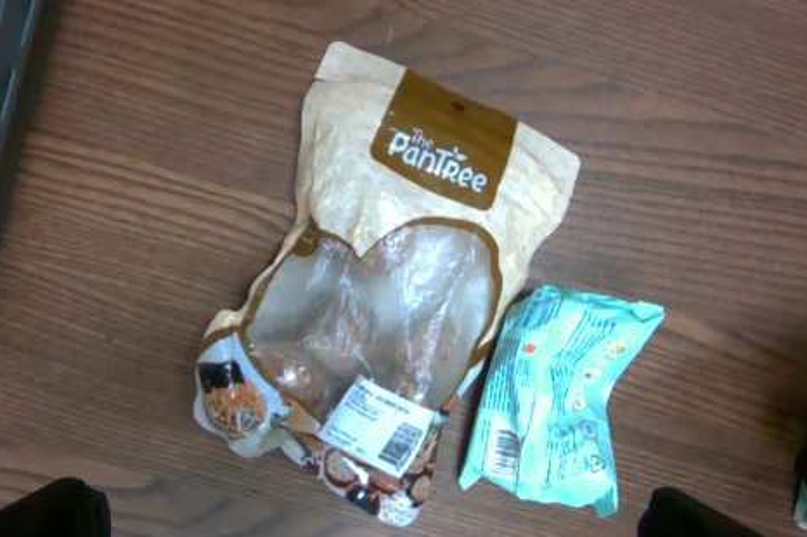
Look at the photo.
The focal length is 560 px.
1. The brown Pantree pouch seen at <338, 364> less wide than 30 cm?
yes
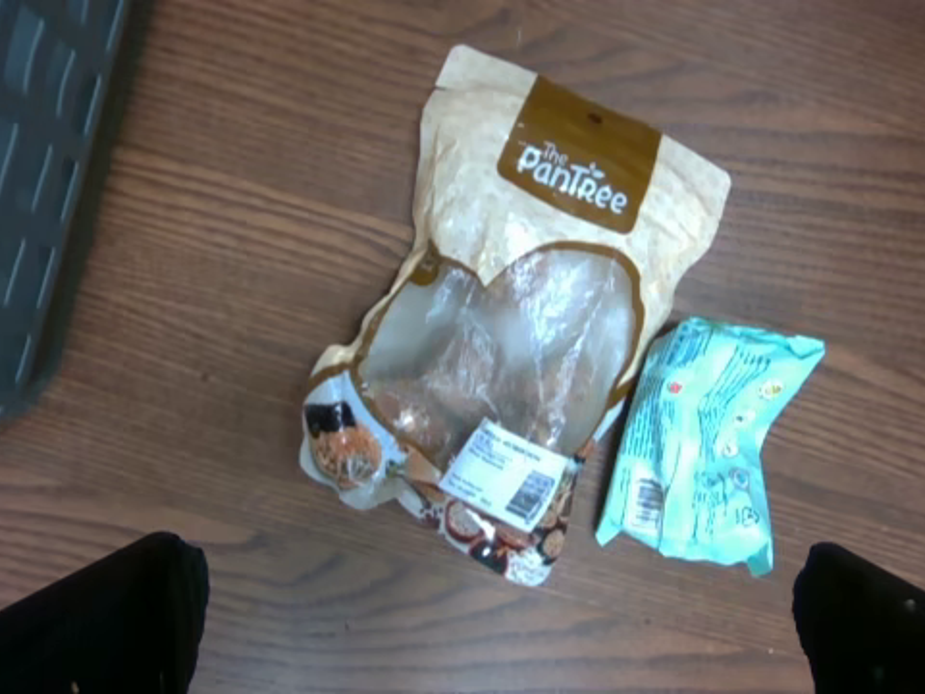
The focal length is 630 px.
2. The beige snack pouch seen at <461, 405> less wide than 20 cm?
yes
